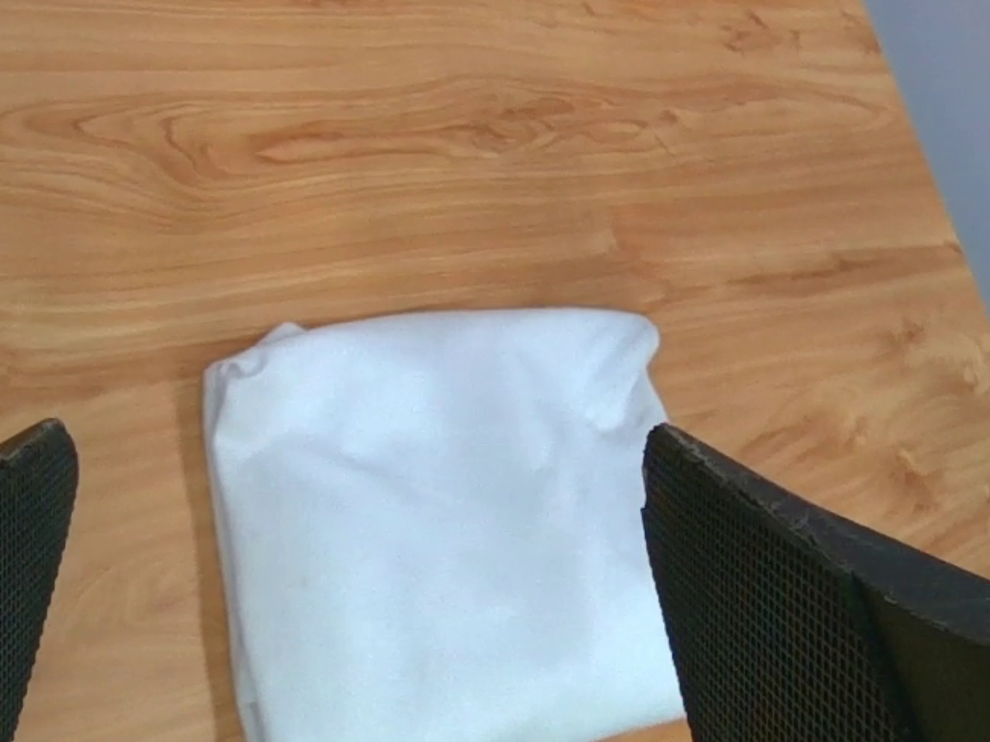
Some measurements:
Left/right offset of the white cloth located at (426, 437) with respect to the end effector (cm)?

That's 2.7 cm to the right.

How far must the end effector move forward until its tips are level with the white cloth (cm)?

15.5 cm or so.

